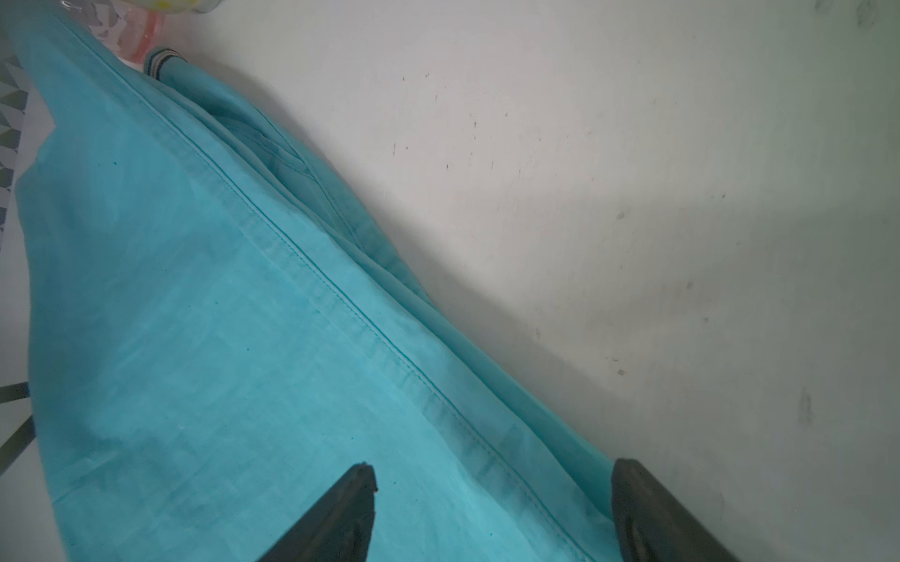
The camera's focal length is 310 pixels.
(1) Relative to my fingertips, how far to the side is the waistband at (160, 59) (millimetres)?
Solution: 208 mm to the left, roughly.
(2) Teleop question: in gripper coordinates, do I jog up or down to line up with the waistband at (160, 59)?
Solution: The gripper should go up.
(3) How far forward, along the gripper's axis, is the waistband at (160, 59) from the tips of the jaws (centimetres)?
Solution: Estimated 18.6 cm.
